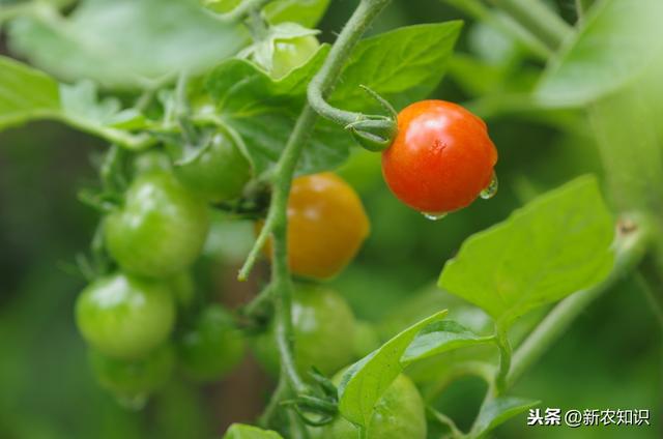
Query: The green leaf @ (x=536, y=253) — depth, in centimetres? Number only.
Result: 30.5
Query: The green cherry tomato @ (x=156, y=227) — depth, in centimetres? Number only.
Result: 38.3
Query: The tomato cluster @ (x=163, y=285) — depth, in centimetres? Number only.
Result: 41.6
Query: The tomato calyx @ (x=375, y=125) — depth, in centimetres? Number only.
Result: 32.4
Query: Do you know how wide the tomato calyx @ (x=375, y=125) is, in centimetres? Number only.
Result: 1.2
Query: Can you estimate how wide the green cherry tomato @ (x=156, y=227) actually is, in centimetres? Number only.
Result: 2.6
